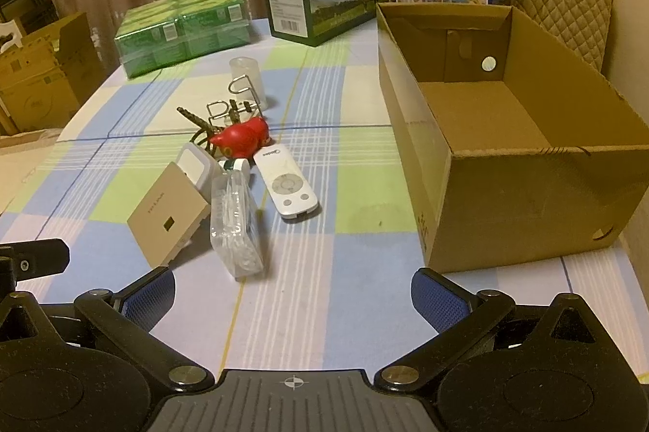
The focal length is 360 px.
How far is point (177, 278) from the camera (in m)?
0.323
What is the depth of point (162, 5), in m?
0.725
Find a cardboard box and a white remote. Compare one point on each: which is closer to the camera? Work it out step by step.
Cardboard box: pixel (527, 160), depth ≈ 20.0 cm
White remote: pixel (292, 195), depth ≈ 36.5 cm
Comparison: 20.0 < 36.5
Closer: cardboard box
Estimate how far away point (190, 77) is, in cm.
63.8
